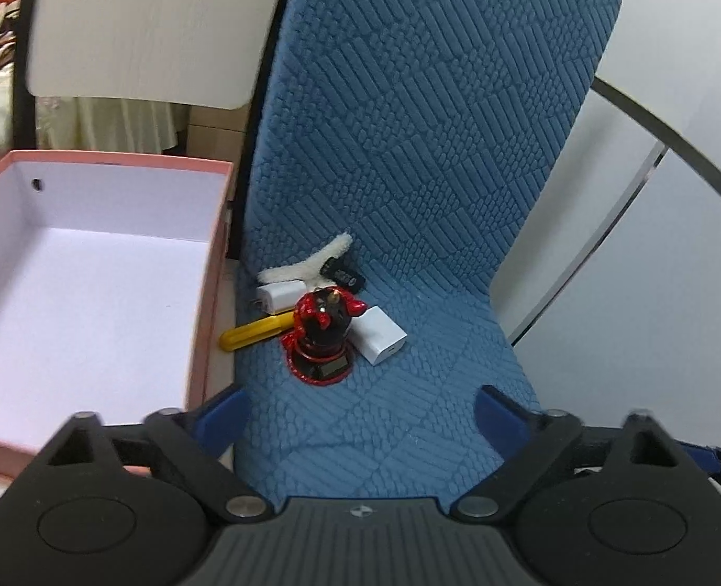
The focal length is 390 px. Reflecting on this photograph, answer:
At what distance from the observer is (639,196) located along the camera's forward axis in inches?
17.02

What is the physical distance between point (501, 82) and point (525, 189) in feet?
0.503

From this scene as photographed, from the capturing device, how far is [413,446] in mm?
370

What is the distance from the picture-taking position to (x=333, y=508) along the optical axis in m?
0.059

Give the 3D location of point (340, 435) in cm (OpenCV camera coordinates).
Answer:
(-2.0, 13.4, 35.3)

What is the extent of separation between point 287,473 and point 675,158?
0.588 metres

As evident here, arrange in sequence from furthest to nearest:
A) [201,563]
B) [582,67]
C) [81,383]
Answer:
1. [582,67]
2. [81,383]
3. [201,563]

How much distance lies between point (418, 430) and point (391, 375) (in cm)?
7.2

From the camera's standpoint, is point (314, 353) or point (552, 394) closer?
point (314, 353)

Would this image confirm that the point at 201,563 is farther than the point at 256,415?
No

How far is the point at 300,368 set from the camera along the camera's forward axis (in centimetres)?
39.2

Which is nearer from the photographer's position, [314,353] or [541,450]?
[541,450]

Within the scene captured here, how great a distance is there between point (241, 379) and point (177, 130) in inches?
35.51

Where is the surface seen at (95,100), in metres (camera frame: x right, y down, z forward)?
(-0.473, -0.344, 0.514)

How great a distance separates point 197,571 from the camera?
4.2 centimetres

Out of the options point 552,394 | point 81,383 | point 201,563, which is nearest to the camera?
point 201,563

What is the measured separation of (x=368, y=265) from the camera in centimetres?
50.2

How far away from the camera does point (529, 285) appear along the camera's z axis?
0.644m

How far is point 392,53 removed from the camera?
1.084 feet

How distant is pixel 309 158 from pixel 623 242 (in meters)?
0.436

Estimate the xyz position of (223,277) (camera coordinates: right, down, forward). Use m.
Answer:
(-0.164, -0.019, 0.452)

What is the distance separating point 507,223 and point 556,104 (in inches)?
6.98

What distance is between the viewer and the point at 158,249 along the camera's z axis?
446 mm
